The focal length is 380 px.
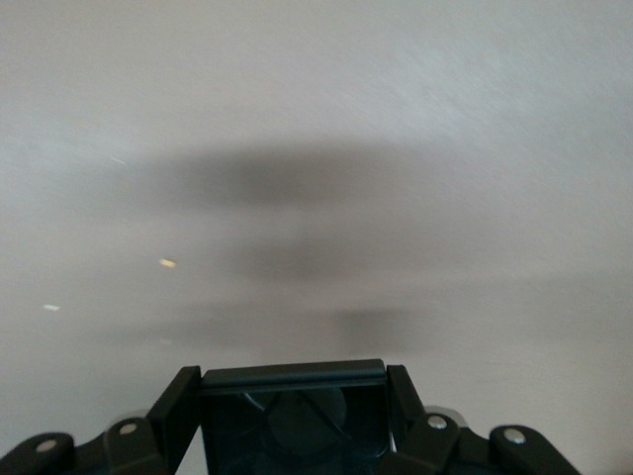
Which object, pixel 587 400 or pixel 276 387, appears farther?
pixel 587 400

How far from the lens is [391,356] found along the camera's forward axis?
0.212 meters

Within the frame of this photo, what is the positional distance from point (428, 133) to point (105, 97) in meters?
0.164

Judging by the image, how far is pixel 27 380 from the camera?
0.246 metres

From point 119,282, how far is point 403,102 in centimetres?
18.4

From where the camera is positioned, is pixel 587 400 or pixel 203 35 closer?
pixel 203 35

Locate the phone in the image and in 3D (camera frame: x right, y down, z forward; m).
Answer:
[294, 417], at (-0.009, 0.064, 0.136)

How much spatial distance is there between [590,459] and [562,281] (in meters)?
0.108

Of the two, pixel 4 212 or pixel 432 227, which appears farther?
pixel 4 212

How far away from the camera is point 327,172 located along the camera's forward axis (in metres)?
0.192

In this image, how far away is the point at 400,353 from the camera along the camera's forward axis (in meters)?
0.211

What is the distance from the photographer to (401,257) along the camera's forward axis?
0.198 metres

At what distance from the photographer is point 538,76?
6.71 inches

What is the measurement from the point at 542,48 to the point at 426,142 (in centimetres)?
6.3

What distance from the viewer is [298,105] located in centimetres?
18.6

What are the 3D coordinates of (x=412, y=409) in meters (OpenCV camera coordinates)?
(0.029, 0.053, 0.119)

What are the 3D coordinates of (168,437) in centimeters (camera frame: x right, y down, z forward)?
(-4.7, 6.3, 12.0)

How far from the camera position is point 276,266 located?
0.679 feet
